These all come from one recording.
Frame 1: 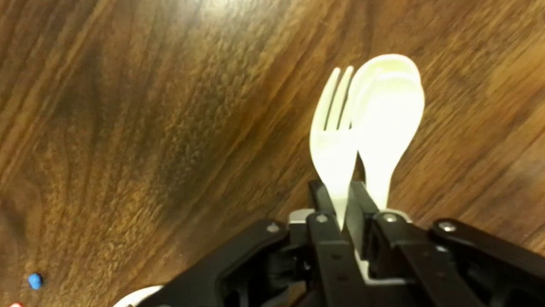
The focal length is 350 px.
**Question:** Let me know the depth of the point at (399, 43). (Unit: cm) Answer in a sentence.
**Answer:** Measured from the camera, the point at (399, 43) is 18.0 cm away.

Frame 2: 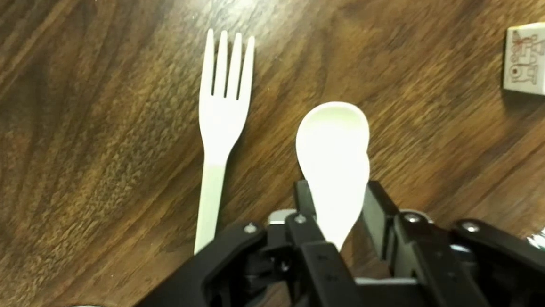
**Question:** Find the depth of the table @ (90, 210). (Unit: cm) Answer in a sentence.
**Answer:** The camera sees the table @ (90, 210) at a depth of 19.2 cm.

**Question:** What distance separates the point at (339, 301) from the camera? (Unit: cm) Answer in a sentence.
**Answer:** The distance from the camera to the point at (339, 301) comes out to 7.7 cm.

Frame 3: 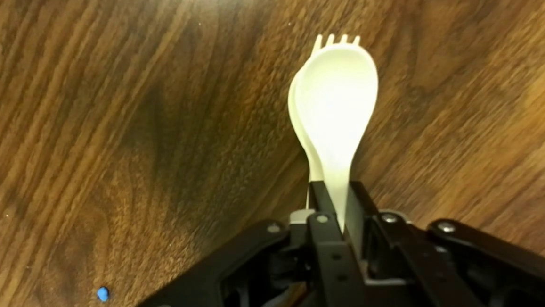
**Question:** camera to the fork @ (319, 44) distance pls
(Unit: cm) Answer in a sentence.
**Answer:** Measured from the camera, the fork @ (319, 44) is 17.1 cm away.

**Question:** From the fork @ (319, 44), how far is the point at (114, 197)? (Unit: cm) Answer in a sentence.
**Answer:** In the real scene, the fork @ (319, 44) and the point at (114, 197) are separated by 14.6 cm, point to point.

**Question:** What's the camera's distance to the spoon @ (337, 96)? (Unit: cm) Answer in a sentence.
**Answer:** The spoon @ (337, 96) is at a depth of 16.1 cm.

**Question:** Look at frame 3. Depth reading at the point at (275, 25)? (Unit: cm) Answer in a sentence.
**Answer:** From where the picture was taken, the point at (275, 25) is about 17.5 cm away.

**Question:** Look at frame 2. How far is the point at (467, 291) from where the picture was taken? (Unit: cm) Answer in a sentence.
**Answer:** Looking through the camera, the point at (467, 291) is about 8.1 cm away.

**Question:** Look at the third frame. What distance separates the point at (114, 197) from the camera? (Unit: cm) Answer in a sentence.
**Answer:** The point at (114, 197) is at a depth of 20.6 cm.

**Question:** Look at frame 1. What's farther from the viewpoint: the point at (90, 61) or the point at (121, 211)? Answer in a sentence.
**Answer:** When the point at (90, 61) and the point at (121, 211) are compared by camera distance, the farther is the point at (121, 211).

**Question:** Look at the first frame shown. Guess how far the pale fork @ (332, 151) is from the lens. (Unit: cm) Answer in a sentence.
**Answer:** From the lens, the pale fork @ (332, 151) is about 17.8 cm away.

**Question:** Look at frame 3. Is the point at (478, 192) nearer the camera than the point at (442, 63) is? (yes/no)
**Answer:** No.

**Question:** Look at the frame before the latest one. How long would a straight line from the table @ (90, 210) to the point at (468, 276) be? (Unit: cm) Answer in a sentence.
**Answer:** Going straight from the table @ (90, 210) to the point at (468, 276) covers 18.4 cm.

